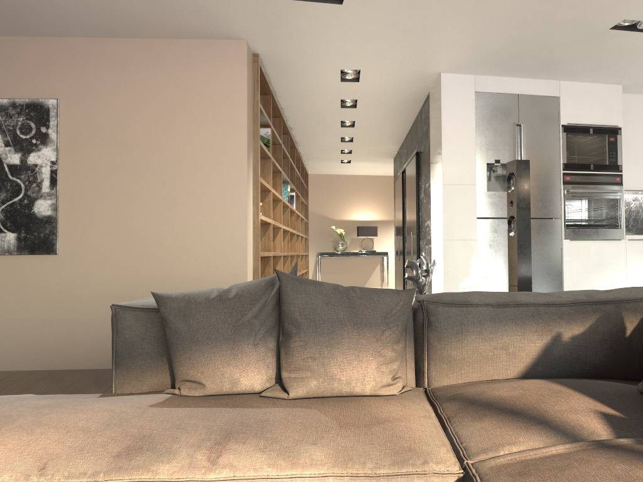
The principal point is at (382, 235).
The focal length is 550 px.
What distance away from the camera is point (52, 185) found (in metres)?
4.11

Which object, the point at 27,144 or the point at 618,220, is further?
the point at 618,220

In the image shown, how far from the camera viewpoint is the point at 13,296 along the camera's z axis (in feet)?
13.4

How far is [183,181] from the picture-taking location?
4202 millimetres

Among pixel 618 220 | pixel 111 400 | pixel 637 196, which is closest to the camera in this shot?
pixel 111 400

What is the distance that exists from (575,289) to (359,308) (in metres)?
4.08

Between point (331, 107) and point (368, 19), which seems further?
point (331, 107)

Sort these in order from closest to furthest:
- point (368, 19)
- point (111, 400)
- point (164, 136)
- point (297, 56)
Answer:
point (111, 400)
point (368, 19)
point (164, 136)
point (297, 56)

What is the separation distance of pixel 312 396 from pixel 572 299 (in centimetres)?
100

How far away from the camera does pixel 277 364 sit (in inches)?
66.9

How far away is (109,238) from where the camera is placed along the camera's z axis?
13.6 feet

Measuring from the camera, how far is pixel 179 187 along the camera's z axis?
165 inches

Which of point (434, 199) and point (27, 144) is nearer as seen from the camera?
point (27, 144)

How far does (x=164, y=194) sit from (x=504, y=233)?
9.77 feet

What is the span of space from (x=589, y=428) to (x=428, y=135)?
472cm

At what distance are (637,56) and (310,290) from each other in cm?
420

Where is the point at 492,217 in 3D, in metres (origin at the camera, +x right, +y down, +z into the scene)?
(1.03, -0.17, 5.16)

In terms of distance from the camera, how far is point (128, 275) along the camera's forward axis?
13.6 feet

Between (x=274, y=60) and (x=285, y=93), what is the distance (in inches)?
37.9

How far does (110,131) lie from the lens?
13.7 feet

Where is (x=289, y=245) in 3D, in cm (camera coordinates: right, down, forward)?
(-123, 13, 728)

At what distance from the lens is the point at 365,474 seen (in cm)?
117

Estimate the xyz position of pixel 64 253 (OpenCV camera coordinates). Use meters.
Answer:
(-2.37, 0.14, 4.13)
